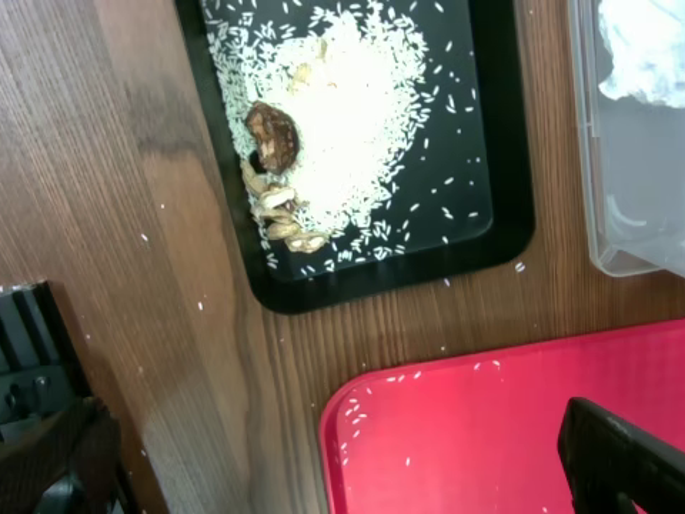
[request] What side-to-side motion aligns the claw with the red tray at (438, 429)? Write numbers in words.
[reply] right eight centimetres
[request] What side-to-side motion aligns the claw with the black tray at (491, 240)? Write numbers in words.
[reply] right eleven centimetres
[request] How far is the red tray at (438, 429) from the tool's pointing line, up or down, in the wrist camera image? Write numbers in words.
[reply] down twenty-two centimetres
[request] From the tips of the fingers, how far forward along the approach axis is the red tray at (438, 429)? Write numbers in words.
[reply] twenty-one centimetres
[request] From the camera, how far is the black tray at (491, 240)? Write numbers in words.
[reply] thirty-four centimetres
